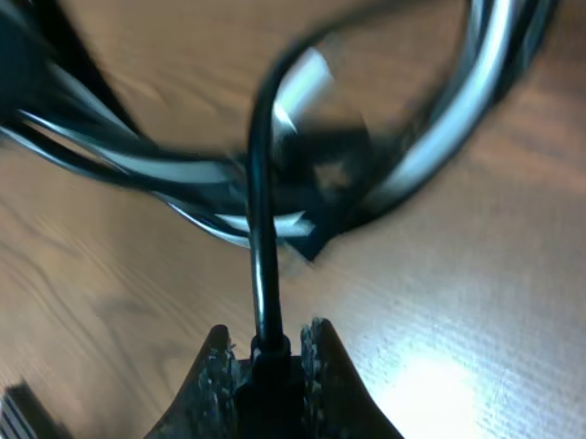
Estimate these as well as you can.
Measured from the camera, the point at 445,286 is 23.2 centimetres away.
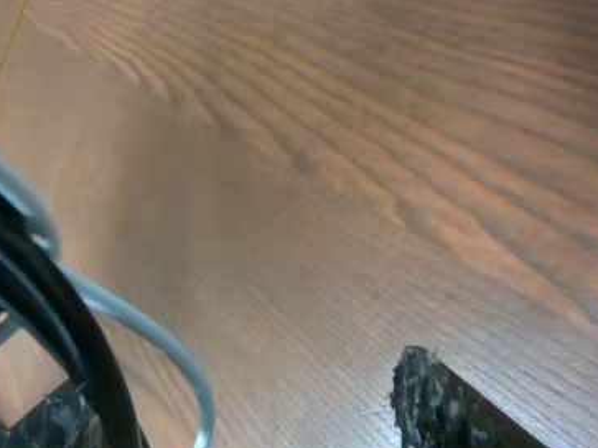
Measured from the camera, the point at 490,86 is 25.5 centimetres away.
